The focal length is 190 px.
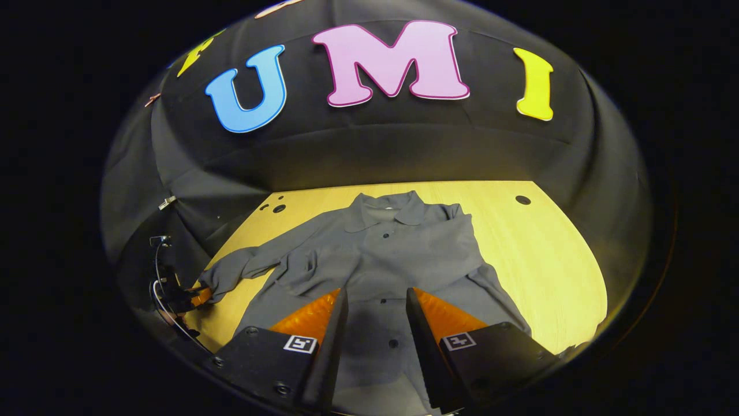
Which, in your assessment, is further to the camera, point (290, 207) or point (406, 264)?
point (290, 207)

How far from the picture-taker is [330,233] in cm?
47.6

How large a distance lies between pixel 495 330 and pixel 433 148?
53.7 cm

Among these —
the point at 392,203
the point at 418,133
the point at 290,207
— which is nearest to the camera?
the point at 418,133

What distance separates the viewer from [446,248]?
0.332m

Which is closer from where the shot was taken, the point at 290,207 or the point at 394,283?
the point at 394,283

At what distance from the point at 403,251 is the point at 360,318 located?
0.580ft

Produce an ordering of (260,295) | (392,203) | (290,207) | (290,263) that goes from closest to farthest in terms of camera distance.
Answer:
1. (260,295)
2. (290,263)
3. (392,203)
4. (290,207)

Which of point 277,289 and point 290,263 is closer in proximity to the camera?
point 277,289

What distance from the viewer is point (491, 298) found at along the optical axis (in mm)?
239

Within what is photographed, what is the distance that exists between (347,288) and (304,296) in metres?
0.094

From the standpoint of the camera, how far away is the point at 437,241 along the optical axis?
1.182 ft

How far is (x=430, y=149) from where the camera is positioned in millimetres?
503

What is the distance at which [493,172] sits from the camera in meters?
0.534

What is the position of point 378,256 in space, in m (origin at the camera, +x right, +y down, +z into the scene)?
(0.017, 0.101, 0.375)

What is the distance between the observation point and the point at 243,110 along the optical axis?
0.379 metres

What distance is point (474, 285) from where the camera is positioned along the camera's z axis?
27.1 cm

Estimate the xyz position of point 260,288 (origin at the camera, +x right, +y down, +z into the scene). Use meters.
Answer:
(-0.257, 0.199, 0.348)

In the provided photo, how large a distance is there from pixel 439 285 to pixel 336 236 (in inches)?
11.21

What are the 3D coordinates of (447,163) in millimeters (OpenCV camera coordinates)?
(245, -178, 540)

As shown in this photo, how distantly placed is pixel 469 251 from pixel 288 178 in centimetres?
65.8

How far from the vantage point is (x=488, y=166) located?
0.515 m

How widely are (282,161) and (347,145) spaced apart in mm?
249
